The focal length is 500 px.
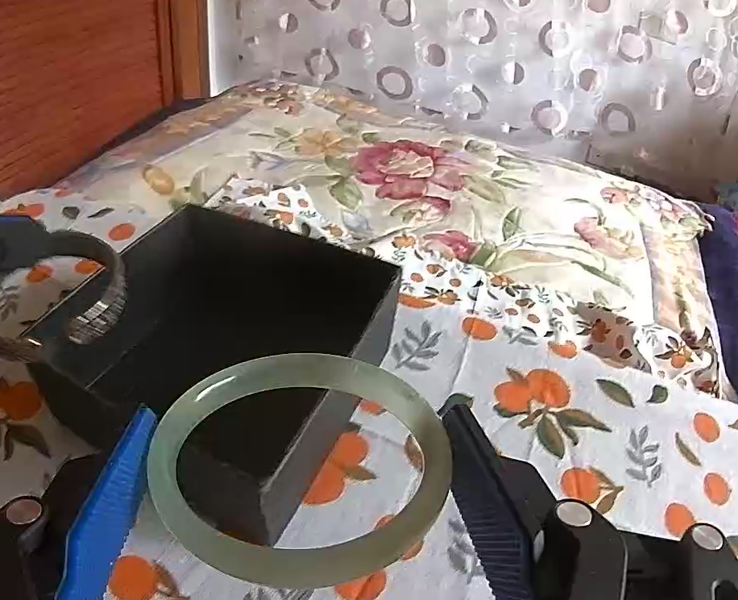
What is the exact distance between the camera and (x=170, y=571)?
0.528 feet

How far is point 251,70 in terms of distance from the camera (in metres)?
2.06

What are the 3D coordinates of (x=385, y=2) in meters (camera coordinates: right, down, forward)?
(0.102, -1.179, 1.729)

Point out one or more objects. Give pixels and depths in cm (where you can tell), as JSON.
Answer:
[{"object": "pale green jade bangle", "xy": [301, 567]}, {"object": "open black box", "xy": [221, 301], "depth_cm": 27.0}, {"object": "silver bangle", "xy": [102, 308]}]

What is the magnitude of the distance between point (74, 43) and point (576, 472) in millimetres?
1152

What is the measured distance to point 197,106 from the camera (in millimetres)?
1201

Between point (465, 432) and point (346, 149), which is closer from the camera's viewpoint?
point (465, 432)

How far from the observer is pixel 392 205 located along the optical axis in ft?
3.12

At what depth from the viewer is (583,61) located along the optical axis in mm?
1630

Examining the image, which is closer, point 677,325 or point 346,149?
point 677,325

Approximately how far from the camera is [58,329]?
0.616 feet

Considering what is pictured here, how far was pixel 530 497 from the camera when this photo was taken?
82 millimetres

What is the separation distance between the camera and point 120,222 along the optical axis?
339 mm

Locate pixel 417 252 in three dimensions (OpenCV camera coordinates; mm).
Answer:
(80, -77, 802)

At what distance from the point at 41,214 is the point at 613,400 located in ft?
1.43

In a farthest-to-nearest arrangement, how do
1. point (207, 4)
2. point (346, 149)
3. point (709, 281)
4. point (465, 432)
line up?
point (207, 4) → point (346, 149) → point (709, 281) → point (465, 432)

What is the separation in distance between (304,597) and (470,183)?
0.98 meters

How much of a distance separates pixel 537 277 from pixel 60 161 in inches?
39.52
